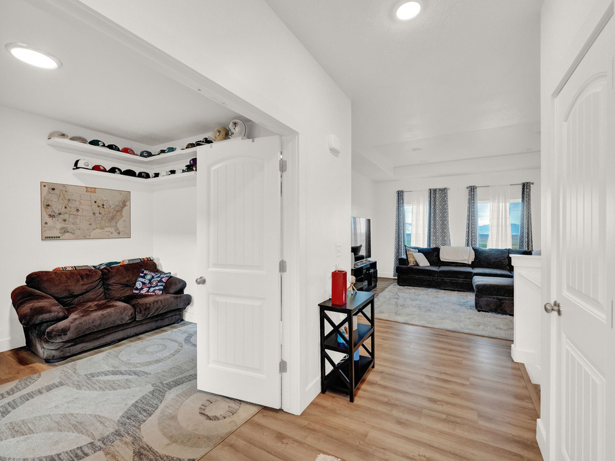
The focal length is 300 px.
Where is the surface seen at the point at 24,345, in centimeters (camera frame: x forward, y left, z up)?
(325, 316, -128)

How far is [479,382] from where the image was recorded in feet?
8.39

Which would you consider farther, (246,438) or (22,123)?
(22,123)

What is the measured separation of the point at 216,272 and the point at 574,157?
2.25m

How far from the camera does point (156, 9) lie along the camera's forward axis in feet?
3.64

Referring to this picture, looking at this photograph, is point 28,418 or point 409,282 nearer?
point 28,418

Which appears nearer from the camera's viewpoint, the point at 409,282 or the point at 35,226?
the point at 35,226

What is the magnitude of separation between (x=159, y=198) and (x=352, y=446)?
4.17 metres

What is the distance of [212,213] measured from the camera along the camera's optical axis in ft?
7.92

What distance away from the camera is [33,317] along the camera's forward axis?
2798 mm

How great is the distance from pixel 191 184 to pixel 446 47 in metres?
3.37

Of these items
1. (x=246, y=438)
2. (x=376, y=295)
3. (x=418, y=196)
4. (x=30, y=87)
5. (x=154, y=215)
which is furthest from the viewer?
(x=418, y=196)

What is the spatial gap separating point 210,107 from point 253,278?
2008 mm

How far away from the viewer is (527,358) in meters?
2.91

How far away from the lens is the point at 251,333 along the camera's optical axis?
2207mm

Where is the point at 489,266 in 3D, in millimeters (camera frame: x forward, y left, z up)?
(6551, -3982, -796)

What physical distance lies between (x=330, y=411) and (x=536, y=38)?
307 cm

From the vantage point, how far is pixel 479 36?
2.13m

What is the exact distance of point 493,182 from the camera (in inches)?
272

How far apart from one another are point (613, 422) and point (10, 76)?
4.32m

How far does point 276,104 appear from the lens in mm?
1848

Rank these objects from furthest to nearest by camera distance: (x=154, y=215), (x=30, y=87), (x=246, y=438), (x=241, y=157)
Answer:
(x=154, y=215) → (x=30, y=87) → (x=241, y=157) → (x=246, y=438)

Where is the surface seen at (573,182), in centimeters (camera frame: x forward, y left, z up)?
(131, -116, 21)
